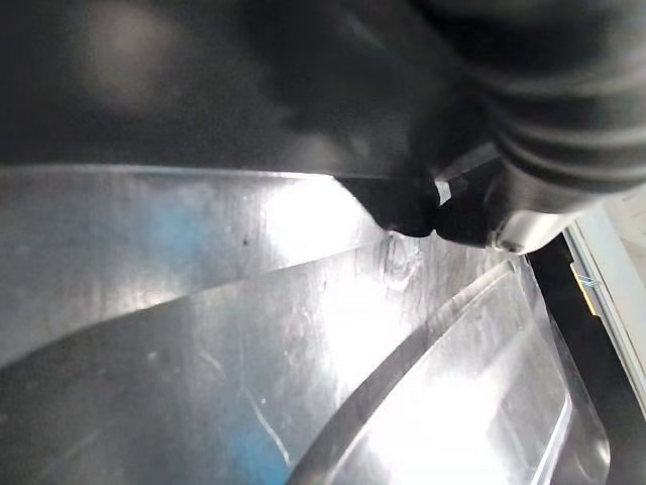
For point (343, 325) and point (538, 125), how much farther from the camera is the first? Reply in plain English.

The extra depth of point (343, 325) over point (538, 125) is 3.9 cm.

I'd like the distance from the camera to point (223, 288). Reply in plain English.

Point (223, 288) is at a depth of 7.4 cm.

how far is point (223, 288) from point (177, 463) in real life
Reply in plain English.

The distance of point (177, 463) from point (223, 288) is about 4.1 cm.

How far is point (290, 231) to point (343, 325)? Reply in plain English.

Straight-line distance, point (290, 231) to point (343, 325): 4.0 cm.

Distance of point (177, 463) from the lens? Reply in plain English.

Point (177, 463) has a depth from the camera of 7.0 cm.

I'd like the distance from the camera to point (316, 262). Reply in plain English.

The z-distance from the camera to point (316, 262) is 9.9 cm.

which one closer to camera, point (290, 231) or point (414, 40)? Reply in plain English.

From the camera's viewpoint, the closer of point (290, 231) and point (414, 40) is point (414, 40).

